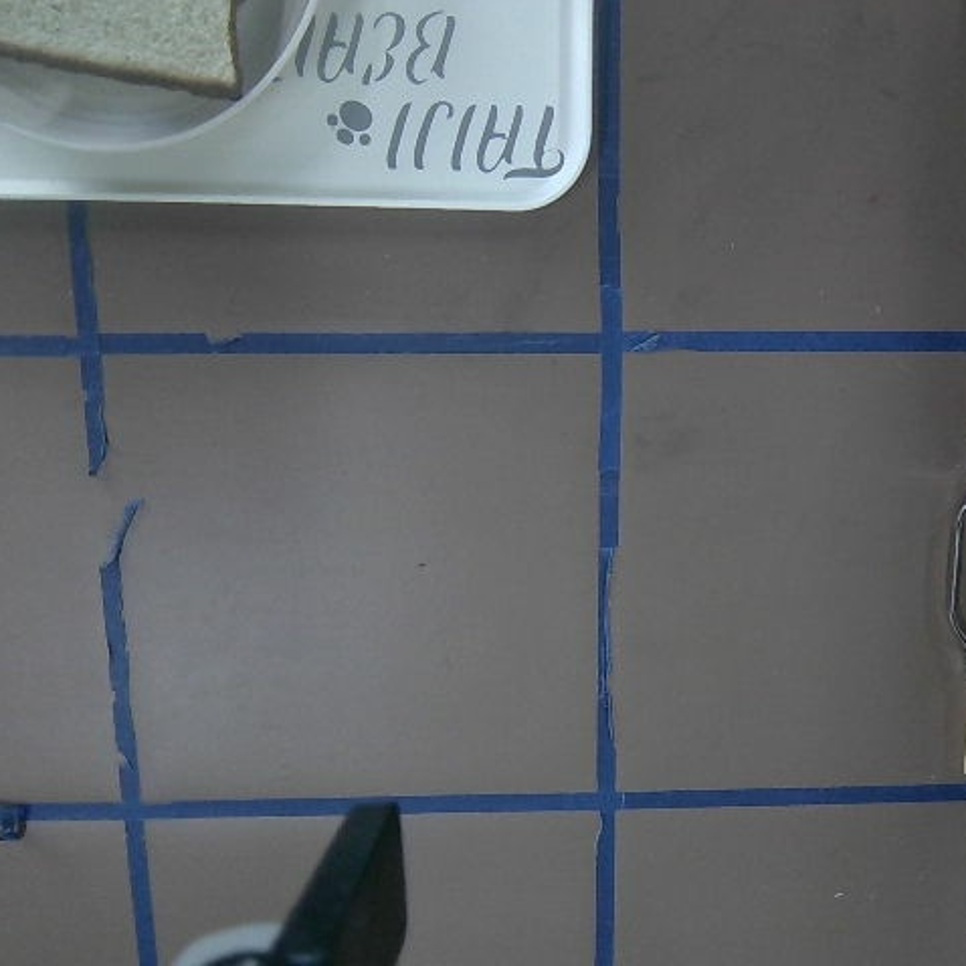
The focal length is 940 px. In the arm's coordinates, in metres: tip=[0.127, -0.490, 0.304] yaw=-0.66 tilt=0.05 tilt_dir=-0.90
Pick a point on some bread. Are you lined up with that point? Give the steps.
Bread: at (170, 41)
Spot straight below the gripper: (610, 523)
Offset right in the image ≈ -0.174 m
Offset up in the image ≈ 0.212 m
Image right, in the arm's axes = (cos(yaw), sin(yaw)) = (cos(-0.66), sin(-0.66)) = (0.790, -0.613)
Image up, in the arm's axes = (-sin(yaw), cos(yaw)) = (0.613, 0.790)
Move = offset right × image right + offset up × image up = -0.174 × (0.790, -0.613) + 0.212 × (0.613, 0.790) = (-0.008, 0.274) m
New position = tip + move = (0.127, -0.490) + (-0.008, 0.274) = (0.119, -0.216) m
Length of the move = √((-0.008)² + 0.274²) = 0.274 m
Lined up (within 0.02 m)? 0.274 ≥ 0.02, so no
